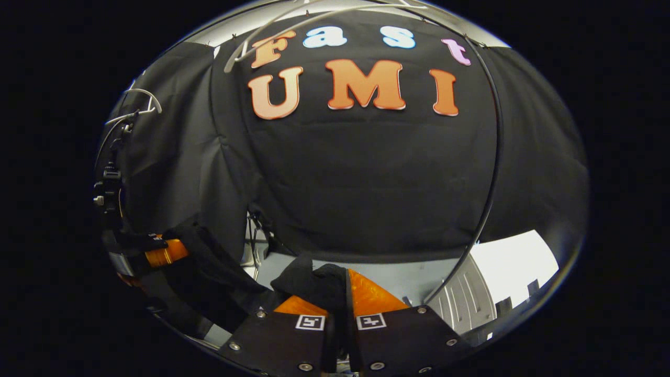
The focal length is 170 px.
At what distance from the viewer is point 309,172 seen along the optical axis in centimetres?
83.3

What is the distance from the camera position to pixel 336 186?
83.5 centimetres

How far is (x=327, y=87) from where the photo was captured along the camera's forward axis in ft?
2.159

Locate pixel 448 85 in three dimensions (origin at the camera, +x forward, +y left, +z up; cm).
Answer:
(53.6, -57.4, 61.9)

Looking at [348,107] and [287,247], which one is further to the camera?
[287,247]

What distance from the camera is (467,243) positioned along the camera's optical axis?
0.818 metres

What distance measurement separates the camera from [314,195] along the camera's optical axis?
87.4 centimetres

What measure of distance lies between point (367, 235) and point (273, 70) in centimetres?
117.8

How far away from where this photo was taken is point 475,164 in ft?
2.143

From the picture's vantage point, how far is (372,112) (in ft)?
2.218

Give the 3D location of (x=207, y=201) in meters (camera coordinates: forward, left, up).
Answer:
(0.792, 0.776, -0.062)

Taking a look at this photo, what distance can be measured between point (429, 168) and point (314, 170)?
22.28 inches

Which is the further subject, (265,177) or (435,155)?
(265,177)

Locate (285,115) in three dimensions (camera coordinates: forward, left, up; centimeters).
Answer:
(74.6, 25.9, 44.3)

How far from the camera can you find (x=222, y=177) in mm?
823

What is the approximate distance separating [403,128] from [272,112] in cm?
66.2

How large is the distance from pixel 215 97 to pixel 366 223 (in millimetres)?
1206

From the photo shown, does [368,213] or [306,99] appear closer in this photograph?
[306,99]

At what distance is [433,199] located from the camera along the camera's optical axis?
76.6 cm

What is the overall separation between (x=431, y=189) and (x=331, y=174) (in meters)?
0.513

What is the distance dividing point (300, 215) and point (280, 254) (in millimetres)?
420
